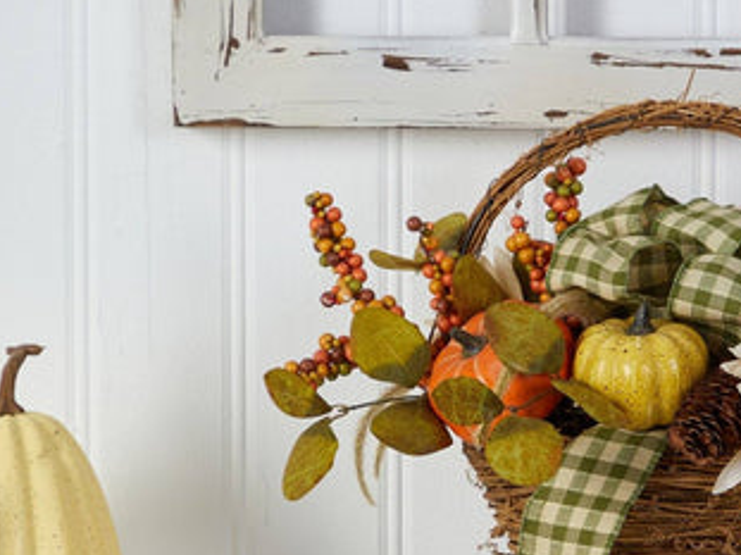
[request] Give an estimate of the distance between pixel (406, 36) and the pale yellow pumpkin @ (642, 365). (in inches)
[reply] 12.7 inches
[request] Could you check if the orange pumpkin @ (494, 377) is closer to the camera than 87 inches?
[reply] Yes
[request] Calculate the distance from the artificial floral arrangement @ (658, 408) to the woven twig basket @ (680, 532). (in inches)
[reply] 2.4 inches
[request] What distance separates the green gingham ribbon @ (689, 291) from the camera, in inches?
[reply] 43.4 inches
[request] Compute the depth of pixel (151, 537) in camera coordinates. (in inches)
[reply] 52.7 inches
[request] For this image, is the camera closer to the woven twig basket @ (680, 532) or not, when compared with pixel (320, 179)?
[reply] Yes
[request] Compute the norm of the vector from pixel (1, 465) to the green gingham ribbon @ (689, 291). (in inches)
[reply] 13.9 inches
[request] Next: pixel (406, 36) or the artificial floral arrangement, which is closer to the camera?
[reply] The artificial floral arrangement
